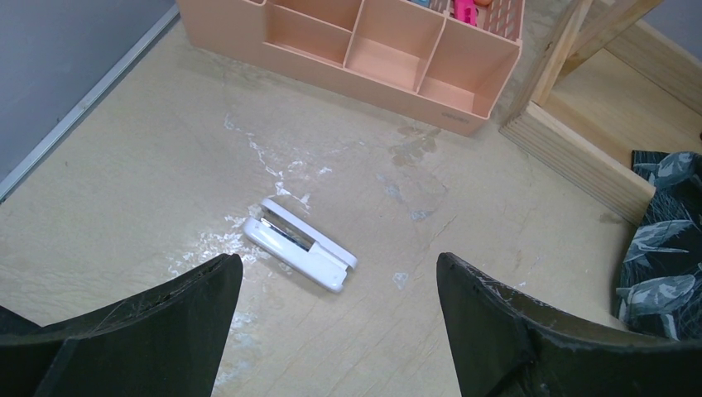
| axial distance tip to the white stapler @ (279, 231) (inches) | 4.4 |
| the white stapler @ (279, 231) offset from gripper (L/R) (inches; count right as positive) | -2.4 |
